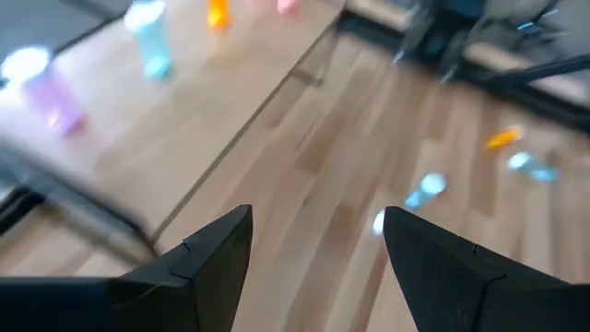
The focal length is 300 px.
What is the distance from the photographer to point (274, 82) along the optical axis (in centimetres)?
31.3

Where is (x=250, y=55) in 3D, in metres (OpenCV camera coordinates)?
(-0.051, -0.125, 0.330)

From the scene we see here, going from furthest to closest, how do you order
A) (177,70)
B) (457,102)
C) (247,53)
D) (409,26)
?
(409,26) → (457,102) → (247,53) → (177,70)

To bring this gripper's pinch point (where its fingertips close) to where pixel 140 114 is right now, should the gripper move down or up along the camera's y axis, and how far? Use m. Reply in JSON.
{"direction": "up", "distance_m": 0.066}

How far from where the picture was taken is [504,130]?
0.560 m

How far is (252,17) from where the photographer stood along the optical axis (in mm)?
369

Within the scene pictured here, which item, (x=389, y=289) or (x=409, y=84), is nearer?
(x=389, y=289)

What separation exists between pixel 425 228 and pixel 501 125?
606 millimetres

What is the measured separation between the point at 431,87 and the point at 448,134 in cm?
12.2

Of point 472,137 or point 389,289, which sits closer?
point 389,289

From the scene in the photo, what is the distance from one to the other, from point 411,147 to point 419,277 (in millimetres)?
446

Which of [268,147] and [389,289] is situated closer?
[389,289]

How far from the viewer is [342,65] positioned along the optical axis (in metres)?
0.585

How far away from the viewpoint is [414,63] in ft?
2.063

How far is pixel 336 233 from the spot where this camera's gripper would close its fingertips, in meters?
0.294

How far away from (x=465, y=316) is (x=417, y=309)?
0.020 meters

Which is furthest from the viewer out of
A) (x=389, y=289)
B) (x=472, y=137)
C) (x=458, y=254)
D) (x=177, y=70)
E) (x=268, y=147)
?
(x=472, y=137)

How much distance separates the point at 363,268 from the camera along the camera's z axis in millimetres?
373

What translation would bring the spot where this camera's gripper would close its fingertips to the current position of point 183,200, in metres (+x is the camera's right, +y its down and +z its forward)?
(-0.096, 0.006, 0.118)

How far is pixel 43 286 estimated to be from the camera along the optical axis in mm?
34

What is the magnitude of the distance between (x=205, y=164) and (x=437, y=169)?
0.382m

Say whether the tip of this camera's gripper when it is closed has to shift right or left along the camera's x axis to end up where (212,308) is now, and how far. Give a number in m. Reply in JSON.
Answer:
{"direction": "left", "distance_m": 0.029}

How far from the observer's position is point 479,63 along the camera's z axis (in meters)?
0.613

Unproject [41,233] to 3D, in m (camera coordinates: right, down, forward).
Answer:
(-0.287, 0.074, 0.332)

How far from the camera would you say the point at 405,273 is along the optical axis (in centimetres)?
9.2

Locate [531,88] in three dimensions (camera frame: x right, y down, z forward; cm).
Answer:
(48.8, -16.5, 61.4)

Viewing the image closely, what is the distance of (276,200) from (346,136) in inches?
6.56
